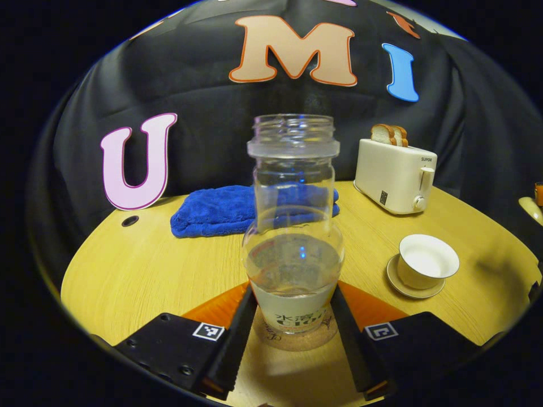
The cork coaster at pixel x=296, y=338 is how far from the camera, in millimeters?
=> 113 millimeters
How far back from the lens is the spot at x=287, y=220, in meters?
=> 0.086 meters
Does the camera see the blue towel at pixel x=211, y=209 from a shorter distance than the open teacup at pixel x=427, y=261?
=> no
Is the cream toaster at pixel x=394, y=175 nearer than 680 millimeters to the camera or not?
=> yes
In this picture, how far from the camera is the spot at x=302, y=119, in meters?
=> 0.066 meters
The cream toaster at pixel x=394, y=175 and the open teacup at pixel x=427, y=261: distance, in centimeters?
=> 21.6 centimeters
